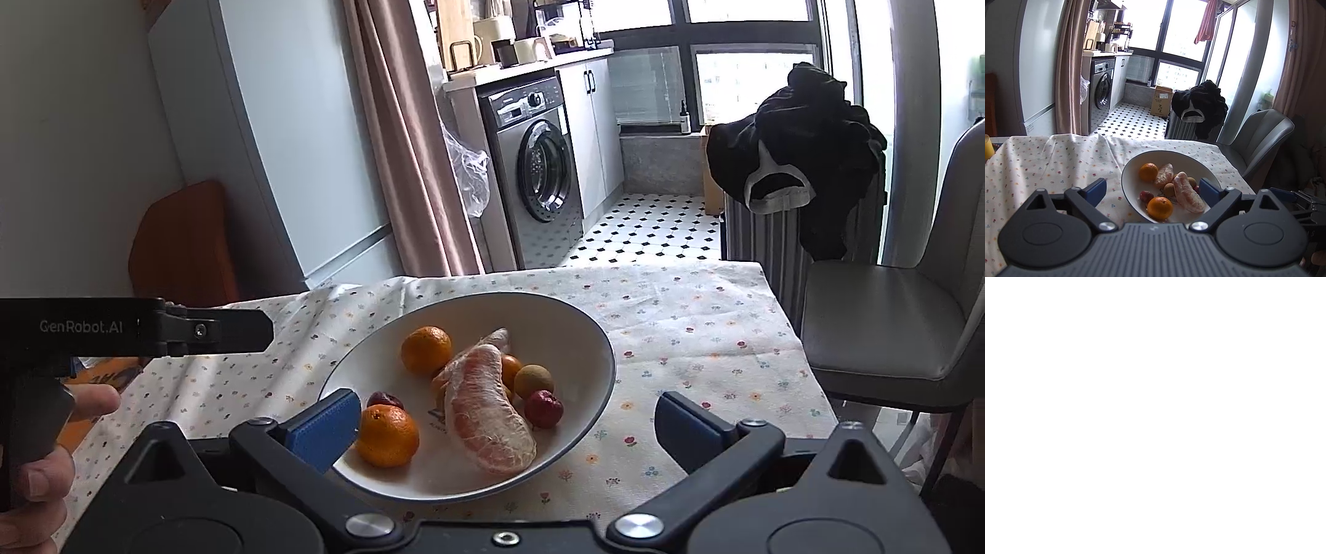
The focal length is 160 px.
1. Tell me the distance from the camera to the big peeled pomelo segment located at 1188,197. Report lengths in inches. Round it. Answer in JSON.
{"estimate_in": 11}
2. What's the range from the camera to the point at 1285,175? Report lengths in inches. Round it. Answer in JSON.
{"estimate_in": 36}
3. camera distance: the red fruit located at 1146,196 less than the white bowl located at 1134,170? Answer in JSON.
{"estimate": true}
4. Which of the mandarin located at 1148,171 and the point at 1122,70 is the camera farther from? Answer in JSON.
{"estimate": "point at 1122,70"}
